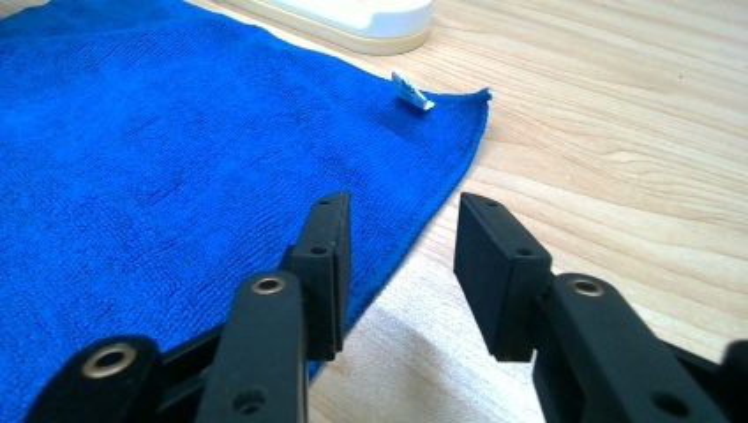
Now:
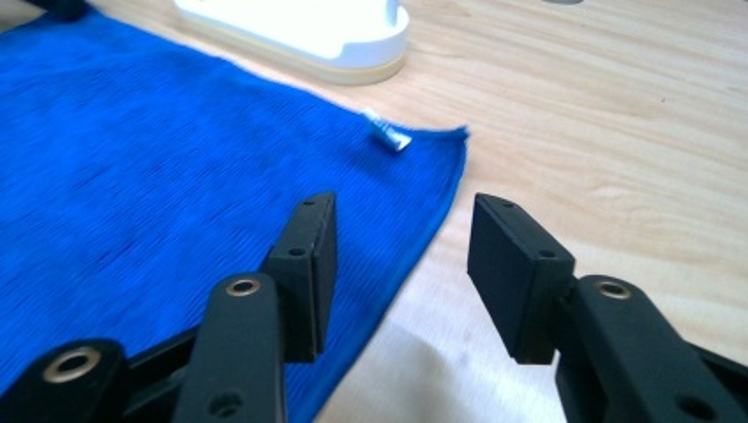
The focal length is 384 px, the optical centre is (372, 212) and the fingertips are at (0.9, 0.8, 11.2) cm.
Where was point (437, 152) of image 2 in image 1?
[459, 114]
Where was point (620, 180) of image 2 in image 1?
[633, 147]
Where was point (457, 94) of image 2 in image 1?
[479, 65]
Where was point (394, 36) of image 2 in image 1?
[420, 8]
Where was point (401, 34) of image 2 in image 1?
[427, 7]
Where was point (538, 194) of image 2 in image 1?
[556, 156]
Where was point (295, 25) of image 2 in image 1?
out of view
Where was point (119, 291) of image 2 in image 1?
[171, 221]
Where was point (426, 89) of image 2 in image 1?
[449, 60]
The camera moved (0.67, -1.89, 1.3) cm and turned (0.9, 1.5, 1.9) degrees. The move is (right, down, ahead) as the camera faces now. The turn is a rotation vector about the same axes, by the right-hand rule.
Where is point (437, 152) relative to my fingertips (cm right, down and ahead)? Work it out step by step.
Same point in image 1: (459, 114)
Lens distortion: small
Corrected for the turn = (459, 114) rotated by (-0.9, -1.5, -1.9) degrees = (445, 118)
Disparity in y = 118 − 152 = -34 px
Pixels from centre = 118 − 212 = -94 px
Depth = (focal length × move down − pixels from centre × move ahead) / disparity = (384 × (-1.89) − (-94) × 1.3) / (-34) = (-725.76 − (-122.2)) / (-34) = -603.56 / (-34) = 17.8 cm
Right of the camera = (x − centre x) × depth / focal length = (437 − 372) × 17.8 / 384 = 3.0 cm
Down from the camera = (y − centre y) × depth / focal length = (152 − 212) × 17.8 / 384 = -2.8 cm
Offset = (right, down, depth) − fingertips = (3.0, -2.8, 17.8) − (0.9, 0.8, 11.2) = (2.1, -3.6, 6.6) cm
Would the fingertips close on that exact spot? no
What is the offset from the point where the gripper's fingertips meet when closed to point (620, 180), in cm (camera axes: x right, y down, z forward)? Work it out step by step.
Same point in image 1: (633, 147)
Lens distortion: small
Corrected for the turn = (633, 147) rotated by (-0.9, -1.5, -1.9) degrees = (616, 146)
Disparity in y = 146 − 180 = -34 px
Pixels from centre = 146 − 212 = -66 px
Depth = (focal length × move down − pixels from centre × move ahead) / disparity = (384 × (-1.89) − (-66) × 1.3) / (-34) = (-725.76 − (-85.8)) / (-34) = -639.96 / (-34) = 18.8 cm
Right of the camera = (x − centre x) × depth / focal length = (620 − 372) × 18.8 / 384 = 12.1 cm
Down from the camera = (y − centre y) × depth / focal length = (180 − 212) × 18.8 / 384 = -1.6 cm
Offset = (right, down, depth) − fingertips = (12.1, -1.6, 18.8) − (0.9, 0.8, 11.2) = (11.2, -2.4, 7.6) cm
Would the fingertips close on that exact spot? no
